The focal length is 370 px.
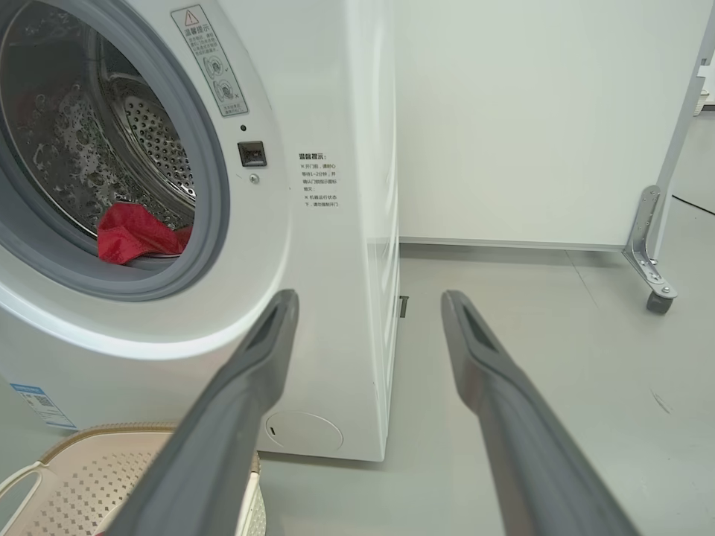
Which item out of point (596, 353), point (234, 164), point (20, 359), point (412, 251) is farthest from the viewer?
point (412, 251)

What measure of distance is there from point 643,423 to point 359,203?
0.606 m

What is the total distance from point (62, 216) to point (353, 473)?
0.522 m

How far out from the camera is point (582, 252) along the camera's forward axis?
98.7 centimetres

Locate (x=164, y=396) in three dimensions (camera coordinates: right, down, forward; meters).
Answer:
(-0.256, 0.170, 0.478)

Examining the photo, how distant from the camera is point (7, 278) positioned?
0.420 meters

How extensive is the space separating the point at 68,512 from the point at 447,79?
3.015 feet

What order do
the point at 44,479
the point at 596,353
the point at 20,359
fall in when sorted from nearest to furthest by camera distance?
the point at 44,479, the point at 20,359, the point at 596,353

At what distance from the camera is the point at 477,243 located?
94.0 centimetres

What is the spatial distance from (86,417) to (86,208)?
1.038ft

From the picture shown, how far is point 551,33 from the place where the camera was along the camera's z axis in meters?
0.654

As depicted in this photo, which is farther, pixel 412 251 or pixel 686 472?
pixel 412 251

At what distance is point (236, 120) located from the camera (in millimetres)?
285

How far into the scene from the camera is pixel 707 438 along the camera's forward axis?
0.537 m

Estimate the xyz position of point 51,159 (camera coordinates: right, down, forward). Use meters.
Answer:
(-0.430, -0.153, 0.495)

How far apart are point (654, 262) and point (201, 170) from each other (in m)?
1.081

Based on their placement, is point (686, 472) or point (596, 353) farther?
point (596, 353)

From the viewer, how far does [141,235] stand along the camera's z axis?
0.467 m

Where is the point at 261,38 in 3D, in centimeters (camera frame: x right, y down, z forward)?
(-6.3, -15.1, 23.6)

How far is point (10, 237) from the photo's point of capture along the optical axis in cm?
38.5

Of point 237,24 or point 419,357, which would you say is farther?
point 419,357

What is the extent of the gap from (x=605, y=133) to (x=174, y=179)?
867 mm

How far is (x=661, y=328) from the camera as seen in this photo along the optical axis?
2.417ft
